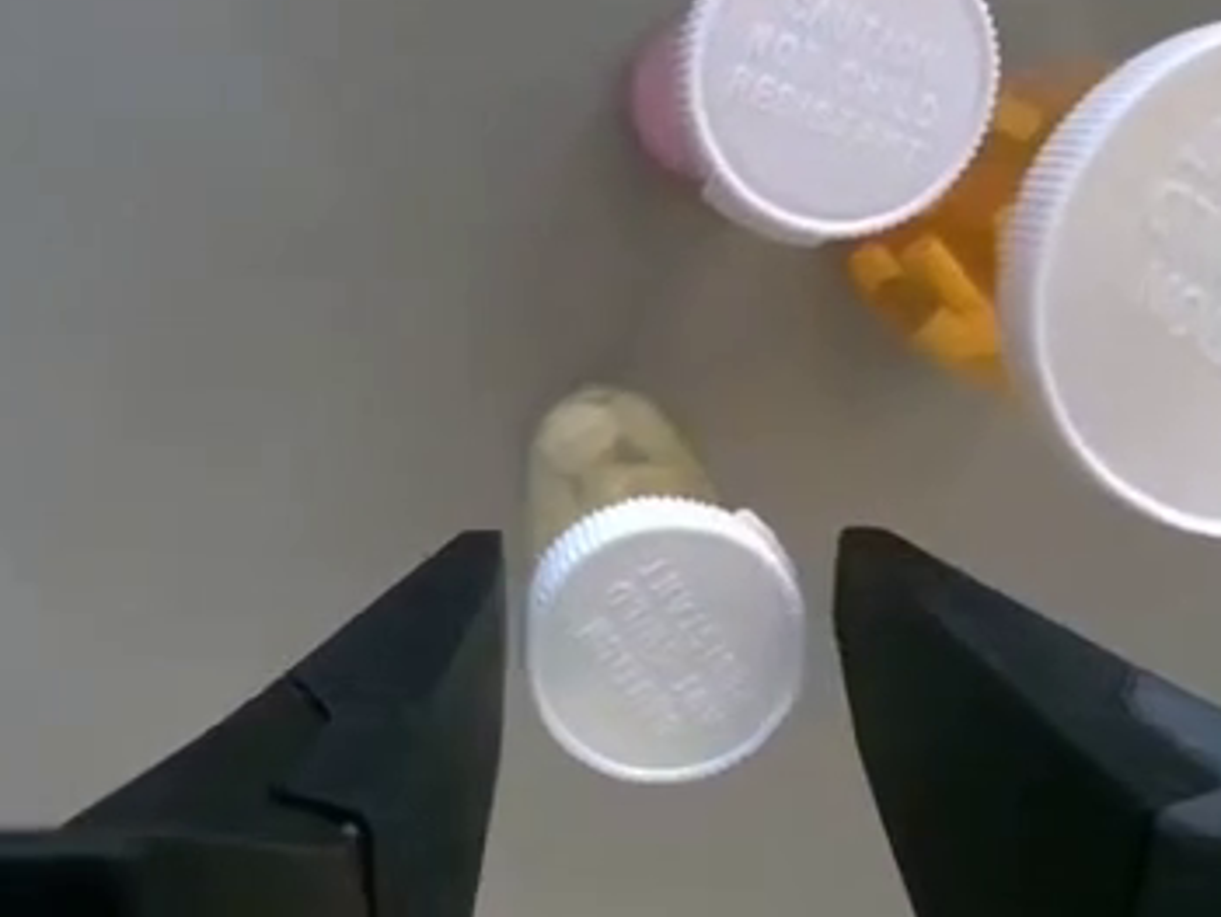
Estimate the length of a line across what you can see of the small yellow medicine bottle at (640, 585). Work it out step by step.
Real span ~ 2.3 cm
Edges: (532, 583), (798, 589)
Apparent span = sqrt((798 - 532)**2 + (589 - 583)**2) = 266 px
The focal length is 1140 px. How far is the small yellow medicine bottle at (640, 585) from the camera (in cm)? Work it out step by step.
Depth = focal length * real span / apparent span = 1140 * 2.3 / 266 = 9.9 cm
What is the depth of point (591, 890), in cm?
17.9
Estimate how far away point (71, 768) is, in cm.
16.7
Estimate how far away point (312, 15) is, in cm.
14.5
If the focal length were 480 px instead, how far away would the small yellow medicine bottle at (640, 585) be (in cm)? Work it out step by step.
Depth = focal length * real span / apparent span = 480 * 2.3 / 266 = 4.2 cm
